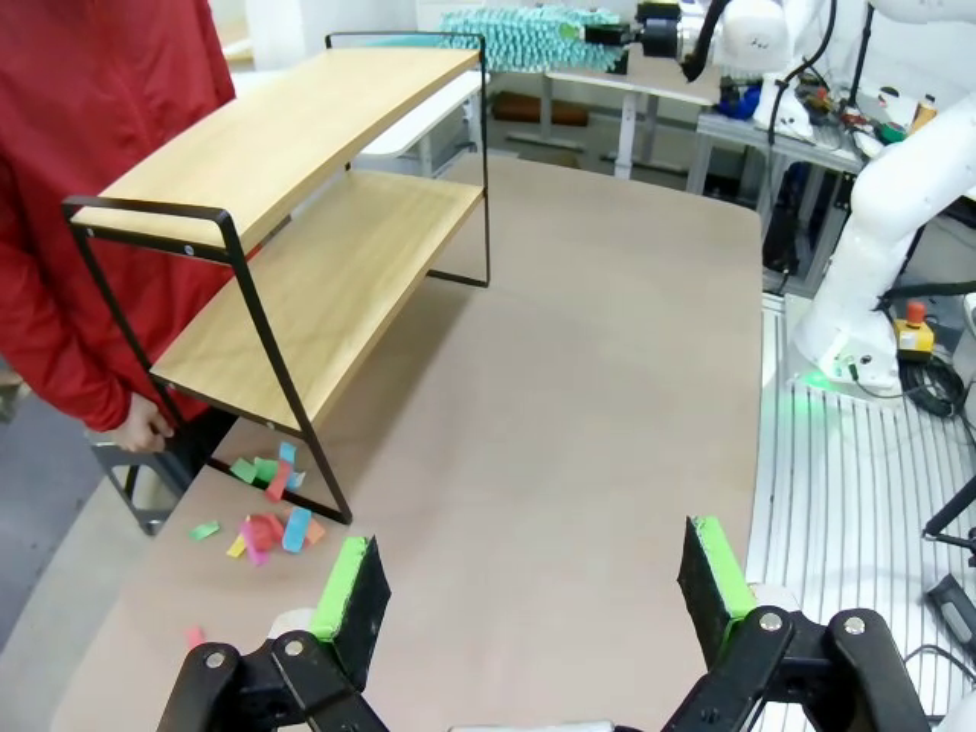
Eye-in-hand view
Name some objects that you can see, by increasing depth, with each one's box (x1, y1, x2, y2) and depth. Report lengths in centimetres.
wooden two-tier shelf: [64, 41, 490, 523], 57.5 cm
white table: [232, 72, 482, 177], 118.8 cm
white table: [508, 46, 720, 178], 172.6 cm

